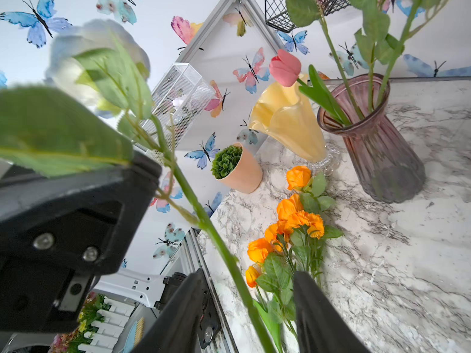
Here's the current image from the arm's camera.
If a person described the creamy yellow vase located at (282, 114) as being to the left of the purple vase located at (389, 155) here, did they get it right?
yes
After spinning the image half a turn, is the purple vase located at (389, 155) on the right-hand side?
no
